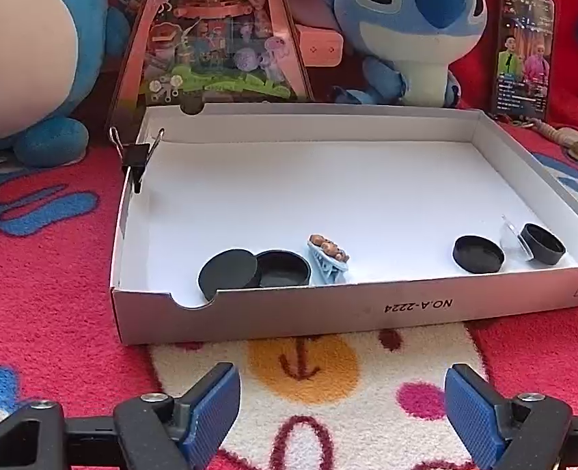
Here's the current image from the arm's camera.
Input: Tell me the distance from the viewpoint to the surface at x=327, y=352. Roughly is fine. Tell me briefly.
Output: The camera sees the surface at x=327, y=352 at a depth of 24 cm.
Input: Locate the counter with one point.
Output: No counter in view, so I can't say.
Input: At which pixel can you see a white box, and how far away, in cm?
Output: x=349, y=308, 24 cm
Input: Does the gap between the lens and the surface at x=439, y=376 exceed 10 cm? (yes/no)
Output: yes
